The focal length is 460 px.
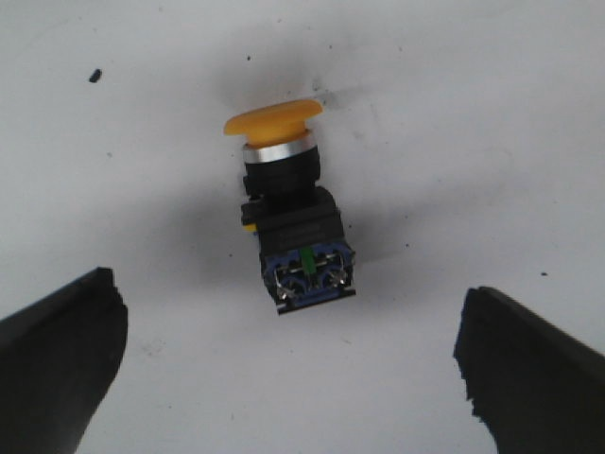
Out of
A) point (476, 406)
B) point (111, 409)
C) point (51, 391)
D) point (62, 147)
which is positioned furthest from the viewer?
point (111, 409)

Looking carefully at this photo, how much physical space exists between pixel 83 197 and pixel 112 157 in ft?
0.067

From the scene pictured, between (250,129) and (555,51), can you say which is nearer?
(250,129)

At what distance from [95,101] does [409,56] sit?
12.9 cm

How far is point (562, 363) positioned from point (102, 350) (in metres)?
0.079

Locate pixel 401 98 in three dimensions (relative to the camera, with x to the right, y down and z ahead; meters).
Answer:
(0.041, -0.045, 0.196)

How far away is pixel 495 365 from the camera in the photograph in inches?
3.44

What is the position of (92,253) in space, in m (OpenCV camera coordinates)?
(-0.088, 0.019, 0.194)

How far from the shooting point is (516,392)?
0.082 meters

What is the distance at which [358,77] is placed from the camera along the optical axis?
19.3cm

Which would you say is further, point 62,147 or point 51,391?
point 62,147

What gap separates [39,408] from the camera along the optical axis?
7.2 centimetres

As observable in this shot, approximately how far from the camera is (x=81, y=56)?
0.594ft

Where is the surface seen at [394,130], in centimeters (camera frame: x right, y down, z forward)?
(3.9, -3.2, 19.9)

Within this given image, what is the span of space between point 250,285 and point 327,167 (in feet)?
0.203

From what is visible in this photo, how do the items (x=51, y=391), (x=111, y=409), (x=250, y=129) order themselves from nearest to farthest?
(x=51, y=391), (x=250, y=129), (x=111, y=409)

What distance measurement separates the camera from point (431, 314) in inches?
8.48

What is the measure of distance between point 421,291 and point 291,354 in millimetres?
66

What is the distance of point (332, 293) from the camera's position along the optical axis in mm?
179

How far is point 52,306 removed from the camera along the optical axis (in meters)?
0.076

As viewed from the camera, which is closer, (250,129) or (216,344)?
(250,129)

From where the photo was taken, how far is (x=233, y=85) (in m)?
0.189

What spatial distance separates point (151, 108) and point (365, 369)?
0.490 ft
